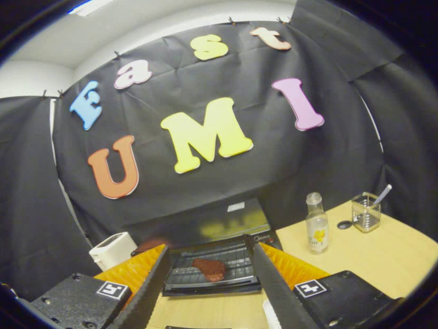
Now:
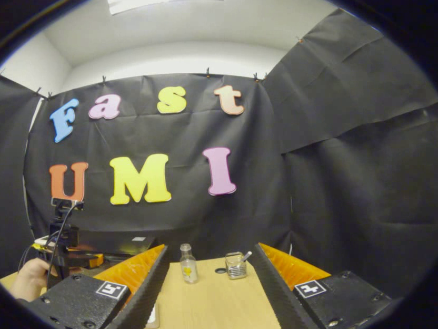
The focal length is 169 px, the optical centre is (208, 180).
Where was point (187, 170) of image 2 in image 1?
[261, 109]
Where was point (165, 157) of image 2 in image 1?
[229, 100]
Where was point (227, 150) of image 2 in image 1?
[297, 80]
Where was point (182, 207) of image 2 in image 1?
[270, 154]
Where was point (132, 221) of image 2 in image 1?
[211, 189]
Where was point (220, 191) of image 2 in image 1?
[308, 124]
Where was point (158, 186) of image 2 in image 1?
[232, 135]
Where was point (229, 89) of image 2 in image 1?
[264, 30]
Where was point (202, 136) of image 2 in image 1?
[262, 71]
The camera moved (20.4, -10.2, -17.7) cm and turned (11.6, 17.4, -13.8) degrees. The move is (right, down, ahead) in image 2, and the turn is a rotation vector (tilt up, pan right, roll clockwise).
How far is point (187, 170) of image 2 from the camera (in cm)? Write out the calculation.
In image 1: (261, 109)
Lens distortion: too large to triangulate
Depth by eye ≈ 94.4 cm
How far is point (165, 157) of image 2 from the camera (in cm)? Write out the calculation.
In image 1: (229, 100)
Lens distortion: too large to triangulate
Depth by eye ≈ 93.4 cm
